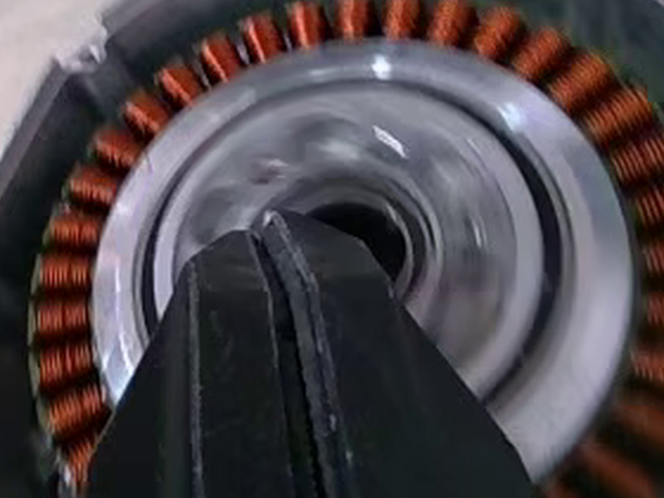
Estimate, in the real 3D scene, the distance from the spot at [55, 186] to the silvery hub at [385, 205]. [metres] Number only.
0.042
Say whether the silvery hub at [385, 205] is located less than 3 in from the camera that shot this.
no
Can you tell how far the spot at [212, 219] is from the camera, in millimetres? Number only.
109
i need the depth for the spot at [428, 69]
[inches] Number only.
4.4
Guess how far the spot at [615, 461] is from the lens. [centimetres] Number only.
9.7
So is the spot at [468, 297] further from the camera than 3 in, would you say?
yes
